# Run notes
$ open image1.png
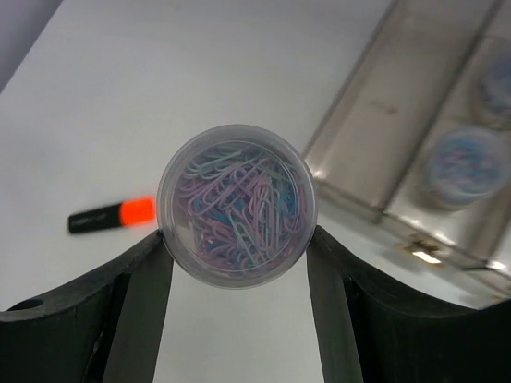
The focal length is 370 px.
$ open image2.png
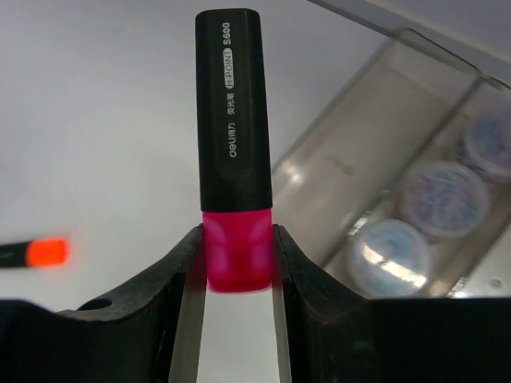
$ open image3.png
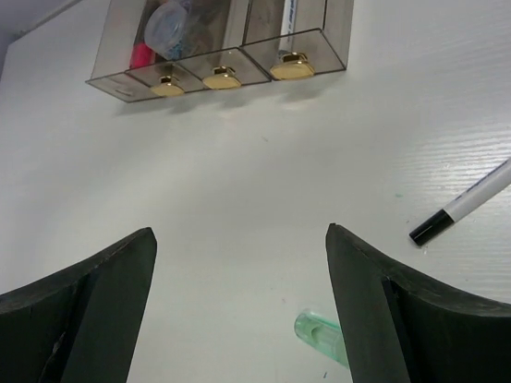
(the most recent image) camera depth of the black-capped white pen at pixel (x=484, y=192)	252 millimeters
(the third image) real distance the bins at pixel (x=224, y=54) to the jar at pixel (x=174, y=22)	111 millimeters
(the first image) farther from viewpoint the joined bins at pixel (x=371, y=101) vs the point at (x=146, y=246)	The joined bins at pixel (x=371, y=101)
